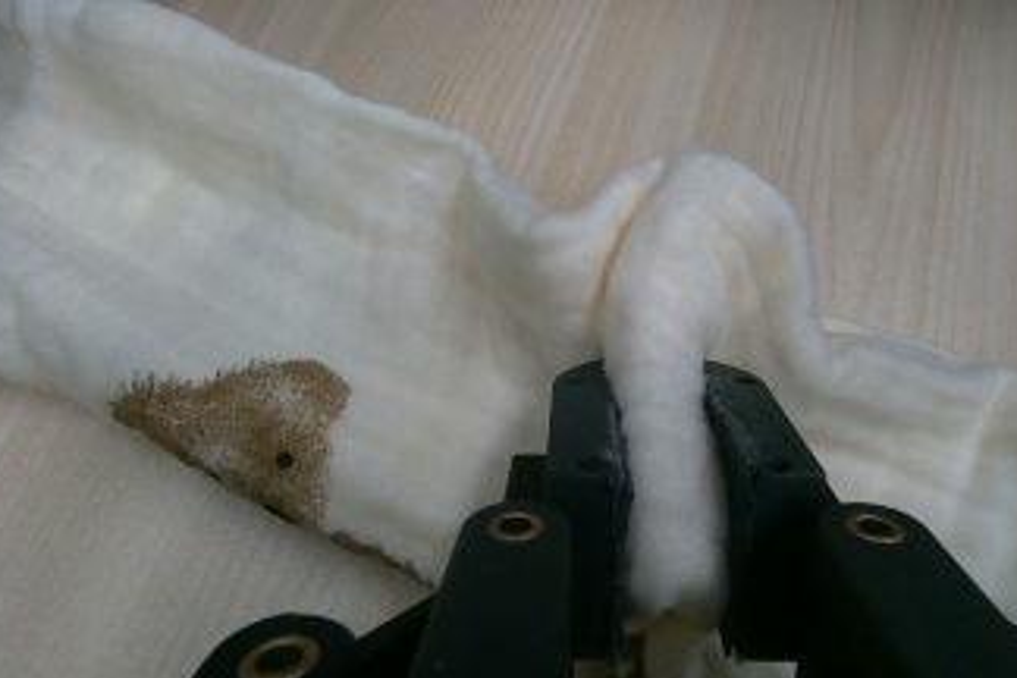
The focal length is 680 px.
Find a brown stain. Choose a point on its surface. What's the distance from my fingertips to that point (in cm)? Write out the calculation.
Where the fingertips would meet: pixel (651, 422), depth: about 11.4 cm
Brown stain: pixel (243, 422), depth: about 8.5 cm
Forward = object depth - fingertip depth = 8.5 - 11.4 = -2.9 cm
Right of the fingertips: about -5.3 cm
Down from the fingertips: about -0.2 cm
Straight-line distance = sqrt(forward^2 + right^2 + down^2) = sqrt((-2.9)^2 + (-5.3)^2 + (-0.2)^2) = 6.0 cm
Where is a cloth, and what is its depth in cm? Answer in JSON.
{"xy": [243, 258], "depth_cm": 10.0}
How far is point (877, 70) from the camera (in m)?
0.167
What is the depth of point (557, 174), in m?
0.142
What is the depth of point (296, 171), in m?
0.103
